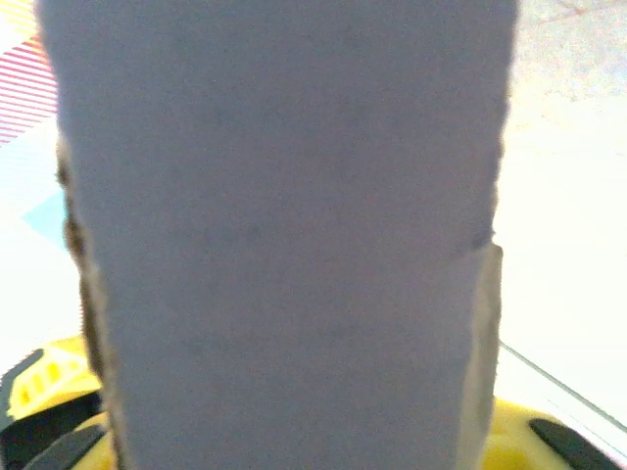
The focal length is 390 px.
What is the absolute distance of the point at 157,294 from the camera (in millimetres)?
48

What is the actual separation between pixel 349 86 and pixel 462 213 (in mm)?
23

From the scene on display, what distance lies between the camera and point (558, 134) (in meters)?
0.146

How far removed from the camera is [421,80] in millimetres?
49

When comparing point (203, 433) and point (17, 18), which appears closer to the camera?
point (203, 433)

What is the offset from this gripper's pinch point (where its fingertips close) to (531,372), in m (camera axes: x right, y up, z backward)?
(0.172, -0.071, -0.205)

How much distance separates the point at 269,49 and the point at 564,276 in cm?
20.7

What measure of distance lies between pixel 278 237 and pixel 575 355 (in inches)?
10.26

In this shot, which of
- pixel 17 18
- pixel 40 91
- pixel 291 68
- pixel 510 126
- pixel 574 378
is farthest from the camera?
pixel 40 91

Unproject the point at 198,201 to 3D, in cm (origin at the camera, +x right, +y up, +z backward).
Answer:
(-1.3, 0.4, -4.7)

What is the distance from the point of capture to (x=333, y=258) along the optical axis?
0.050 meters

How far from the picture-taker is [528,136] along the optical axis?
0.158m

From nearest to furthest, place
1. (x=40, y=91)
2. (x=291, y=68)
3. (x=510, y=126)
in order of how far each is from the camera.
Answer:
(x=291, y=68)
(x=510, y=126)
(x=40, y=91)

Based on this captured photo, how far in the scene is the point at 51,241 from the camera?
59.5 centimetres

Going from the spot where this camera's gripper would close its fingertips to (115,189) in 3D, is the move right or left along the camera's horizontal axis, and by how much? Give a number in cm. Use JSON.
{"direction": "left", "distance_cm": 2.5}

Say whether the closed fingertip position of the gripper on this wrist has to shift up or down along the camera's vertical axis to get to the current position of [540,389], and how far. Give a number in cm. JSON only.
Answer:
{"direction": "down", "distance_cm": 8.7}

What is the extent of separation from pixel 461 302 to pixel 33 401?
231 millimetres

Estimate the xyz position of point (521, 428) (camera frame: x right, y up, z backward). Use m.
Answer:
(0.034, -0.031, -0.061)

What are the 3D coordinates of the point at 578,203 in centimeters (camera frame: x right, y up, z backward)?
(11.2, 1.4, -15.9)

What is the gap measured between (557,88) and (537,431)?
0.122m

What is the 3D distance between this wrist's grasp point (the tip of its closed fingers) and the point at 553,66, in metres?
0.130

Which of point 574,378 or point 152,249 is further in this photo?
point 574,378

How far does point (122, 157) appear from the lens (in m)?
0.045

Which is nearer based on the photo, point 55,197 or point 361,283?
point 361,283

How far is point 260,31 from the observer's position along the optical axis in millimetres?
44

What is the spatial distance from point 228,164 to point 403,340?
0.108ft

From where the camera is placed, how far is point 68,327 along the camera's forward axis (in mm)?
649
